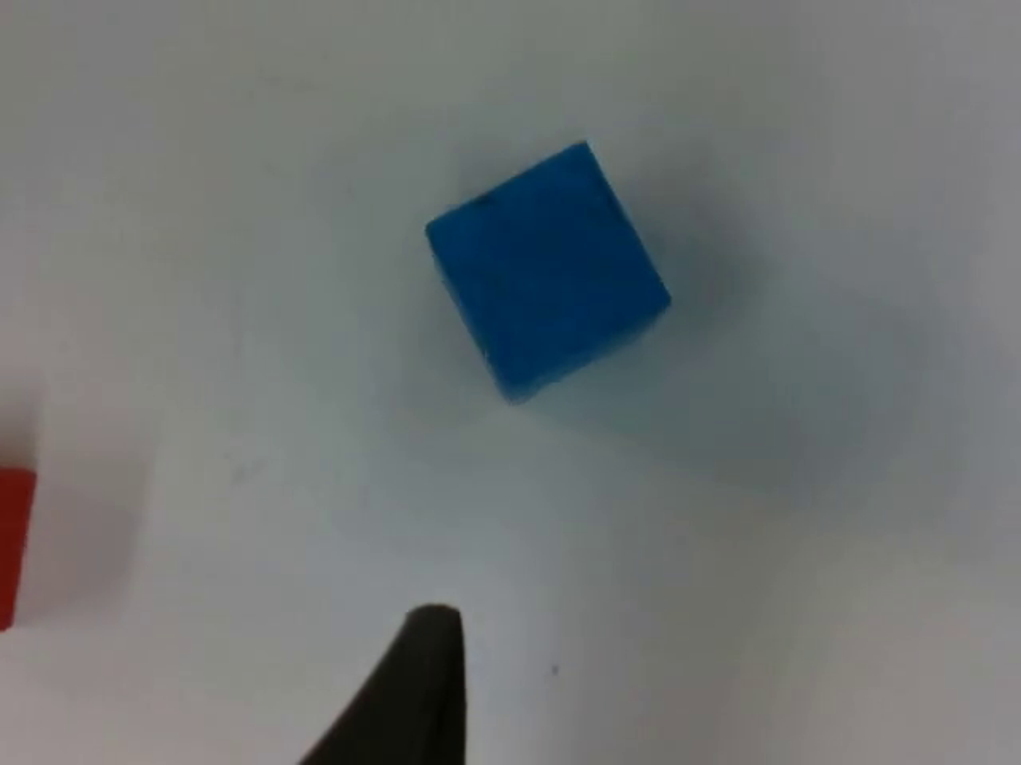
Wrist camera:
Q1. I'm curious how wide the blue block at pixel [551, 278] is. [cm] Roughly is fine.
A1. 5

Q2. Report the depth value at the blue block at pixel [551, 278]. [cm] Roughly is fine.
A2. 25

